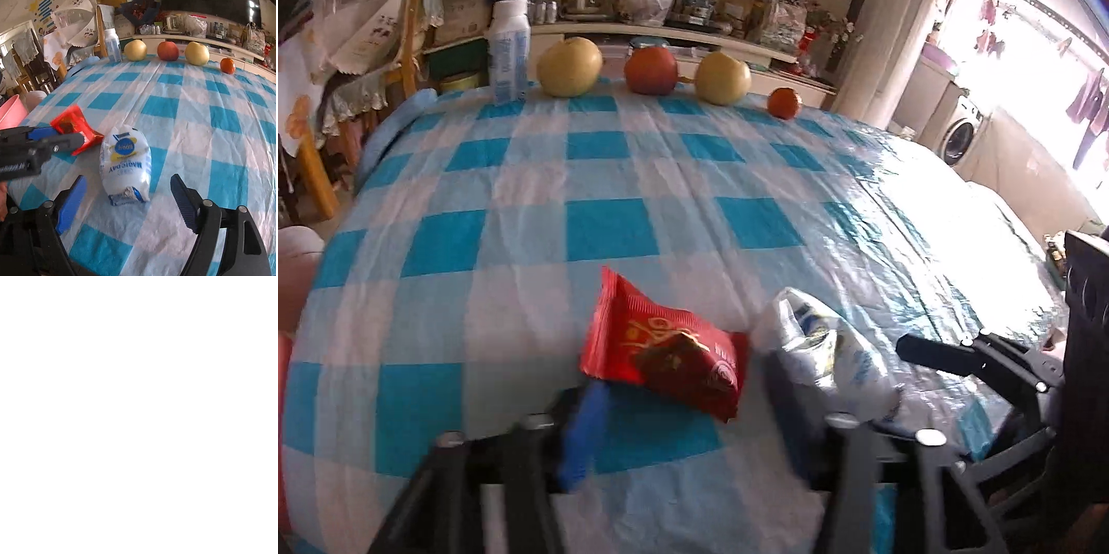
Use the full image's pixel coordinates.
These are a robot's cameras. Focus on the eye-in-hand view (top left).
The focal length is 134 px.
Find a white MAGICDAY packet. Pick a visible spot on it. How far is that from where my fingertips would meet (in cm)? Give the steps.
Where the fingertips would meet: at (131, 178), depth ≈ 12.9 cm
White MAGICDAY packet: at (126, 165), depth ≈ 12.5 cm
Ahead = object depth − fingertip depth = 12.5 − 12.9 = -0.4 cm
Right of the fingertips ≈ -0.5 cm
Down from the fingertips ≈ -1.4 cm
Total distance = √(ahead² + right² + down²) = √((-0.4)² + (-0.5)² + (-1.4)²) = 1.5 cm
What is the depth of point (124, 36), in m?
1.18
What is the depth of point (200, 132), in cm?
16.6
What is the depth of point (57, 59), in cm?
103.8
